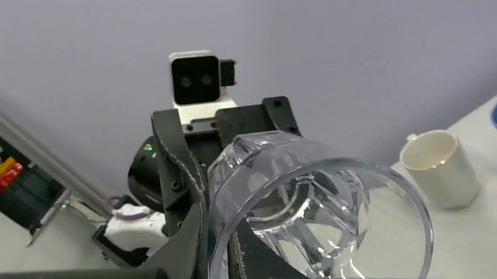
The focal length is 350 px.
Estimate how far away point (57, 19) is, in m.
0.611
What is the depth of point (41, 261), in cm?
268.0
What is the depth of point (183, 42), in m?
0.634
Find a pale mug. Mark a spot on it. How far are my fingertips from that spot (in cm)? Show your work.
Where the fingertips would meet: pixel (219, 204), depth ≈ 14.9 cm
Pale mug: pixel (433, 156), depth ≈ 55.0 cm
Forward = object depth - fingertip depth = 55.0 - 14.9 = 40.1 cm
Right of the fingertips ≈ 33.9 cm
Down from the fingertips ≈ -2.8 cm
Total distance = sqrt(forward^2 + right^2 + down^2) = sqrt(40.1^2 + 33.9^2 + (-2.8)^2) = 52.6 cm
